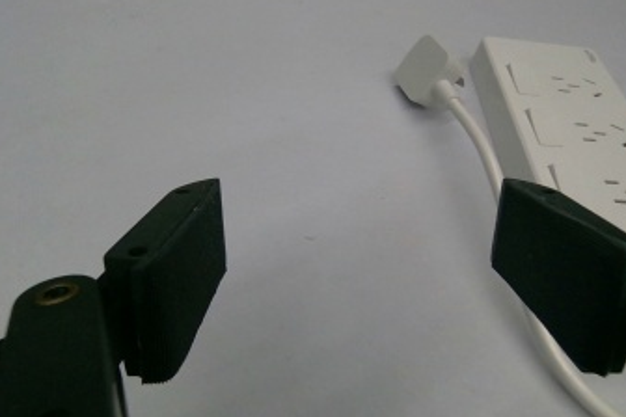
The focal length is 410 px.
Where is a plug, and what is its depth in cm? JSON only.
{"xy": [427, 75], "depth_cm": 25.1}
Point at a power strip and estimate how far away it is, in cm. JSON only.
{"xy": [572, 144], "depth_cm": 22.5}
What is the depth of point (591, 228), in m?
0.08
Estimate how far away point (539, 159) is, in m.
0.22
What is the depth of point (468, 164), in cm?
24.3
